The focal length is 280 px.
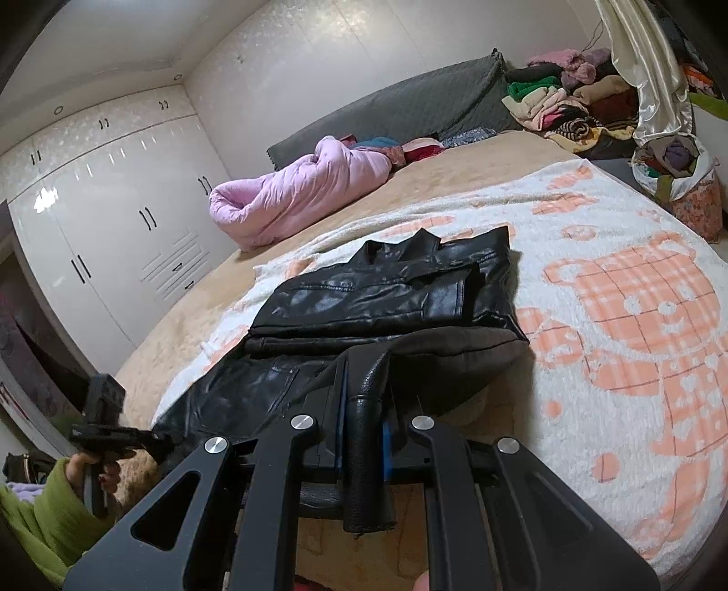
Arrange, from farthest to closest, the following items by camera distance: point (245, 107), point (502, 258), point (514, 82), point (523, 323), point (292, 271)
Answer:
1. point (245, 107)
2. point (514, 82)
3. point (292, 271)
4. point (502, 258)
5. point (523, 323)

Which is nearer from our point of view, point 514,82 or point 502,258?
point 502,258

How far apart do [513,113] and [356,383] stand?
2.099 metres

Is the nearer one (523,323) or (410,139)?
(523,323)

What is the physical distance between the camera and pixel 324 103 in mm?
2027

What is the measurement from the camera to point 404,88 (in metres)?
1.687

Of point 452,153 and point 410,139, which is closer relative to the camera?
point 452,153

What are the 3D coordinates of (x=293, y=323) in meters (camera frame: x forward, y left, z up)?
(0.425, 0.107, -0.040)

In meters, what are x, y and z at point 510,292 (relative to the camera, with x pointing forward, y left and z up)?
(0.317, -0.186, 0.008)

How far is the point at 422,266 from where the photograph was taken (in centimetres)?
37.6

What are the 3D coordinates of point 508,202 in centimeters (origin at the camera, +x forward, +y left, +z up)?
(53.3, -32.3, 21.2)

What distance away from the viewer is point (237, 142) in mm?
2478

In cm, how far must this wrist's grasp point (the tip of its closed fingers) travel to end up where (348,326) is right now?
22.9

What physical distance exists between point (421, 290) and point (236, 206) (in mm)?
1318

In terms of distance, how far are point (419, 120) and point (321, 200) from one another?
1211mm

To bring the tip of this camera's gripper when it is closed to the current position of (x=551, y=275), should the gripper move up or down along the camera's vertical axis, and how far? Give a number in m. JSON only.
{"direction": "up", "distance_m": 0.067}

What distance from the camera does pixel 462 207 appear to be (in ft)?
2.026

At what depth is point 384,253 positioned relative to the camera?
0.567 m

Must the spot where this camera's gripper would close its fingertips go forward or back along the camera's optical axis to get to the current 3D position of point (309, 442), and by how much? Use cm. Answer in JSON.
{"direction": "back", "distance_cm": 5.6}

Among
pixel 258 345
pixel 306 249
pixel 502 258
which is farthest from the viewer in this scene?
pixel 306 249

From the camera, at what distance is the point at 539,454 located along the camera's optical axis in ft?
0.514

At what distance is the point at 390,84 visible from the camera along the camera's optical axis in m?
1.780

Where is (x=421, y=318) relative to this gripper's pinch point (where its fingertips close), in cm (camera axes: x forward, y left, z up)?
(17.3, -6.4, 1.5)

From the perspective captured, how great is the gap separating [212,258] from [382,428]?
9.489ft

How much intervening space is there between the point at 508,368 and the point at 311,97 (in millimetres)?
2659

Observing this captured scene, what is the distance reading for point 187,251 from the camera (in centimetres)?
226.1

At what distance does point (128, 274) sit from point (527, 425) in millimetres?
2597
